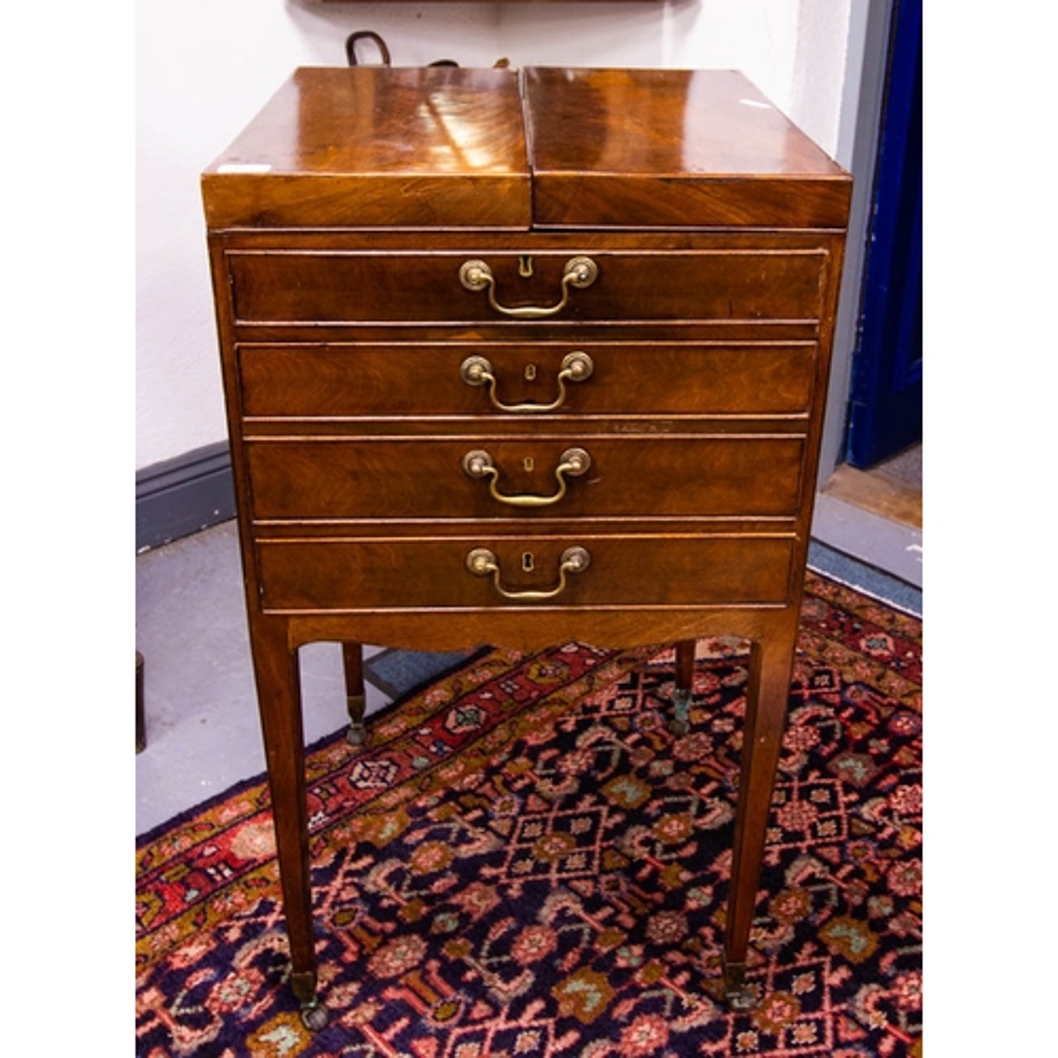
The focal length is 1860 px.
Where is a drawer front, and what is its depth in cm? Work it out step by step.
Pixel: (519, 293)
Edges: (235, 288), (824, 284)
Size in the image = √((824 − 235)² + (288 − 284)²) = 589 px
Real size ≈ 47.6 cm
Distance = focal length × real size / size in the image = 1860 × 47.6 / 589 = 150.3 cm
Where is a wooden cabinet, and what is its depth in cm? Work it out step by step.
Pixel: (525, 381)
Edges: (314, 1016), (534, 77)
Size in the image = √((534 − 314)² + (1016 − 77)²) = 964 px
Real size ≈ 80.6 cm
Distance = focal length × real size / size in the image = 1860 × 80.6 / 964 = 155.5 cm
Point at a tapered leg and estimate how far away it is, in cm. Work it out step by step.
Pixel: (288, 800)
Edges: (267, 618), (314, 1029)
Size in the image = √((314 − 267)² + (1029 − 618)²) = 414 px
Real size ≈ 38.0 cm
Distance = focal length × real size / size in the image = 1860 × 38.0 / 414 = 170.7 cm
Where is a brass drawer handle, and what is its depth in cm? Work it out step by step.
Pixel: (530, 312)
Edges: (466, 286), (593, 282)
Size in the image = √((593 − 466)² + (286 − 282)²) = 127 px
Real size ≈ 10.2 cm
Distance = focal length × real size / size in the image = 1860 × 10.2 / 127 = 149.4 cm
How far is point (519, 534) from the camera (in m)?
1.60
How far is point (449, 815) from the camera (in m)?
2.10
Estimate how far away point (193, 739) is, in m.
2.24
